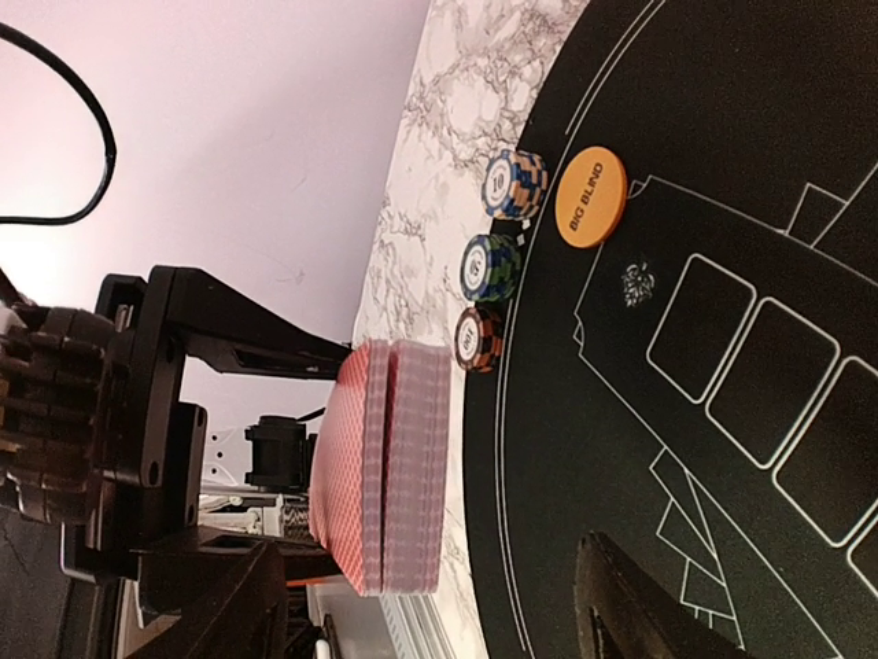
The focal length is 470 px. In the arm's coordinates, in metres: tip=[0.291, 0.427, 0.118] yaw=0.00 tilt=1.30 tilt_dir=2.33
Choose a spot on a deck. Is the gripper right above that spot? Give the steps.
Deck: pixel (391, 468)
Where the gripper would land: (715, 514)
Error right in the picture ≈ -0.007 m
Error up in the picture ≈ 0.022 m
Picture right, in the arm's axes = (cos(yaw), sin(yaw)) = (cos(0.00), sin(0.00)) = (1.000, 0.000)
Picture up, in the arm's axes = (-sin(yaw), cos(yaw)) = (0.000, 1.000)
Move = error right · picture right + error up · picture up = -0.007 · (1.000, 0.000) + 0.022 · (0.000, 1.000) = (-0.007, 0.022) m
New position = tip + move = (0.291, 0.427) + (-0.007, 0.022) = (0.284, 0.449) m
Distance to move = √((-0.007)² + 0.022²) = 0.023 m
Lined up (within 0.02 m)? 0.023 ≥ 0.02, so no
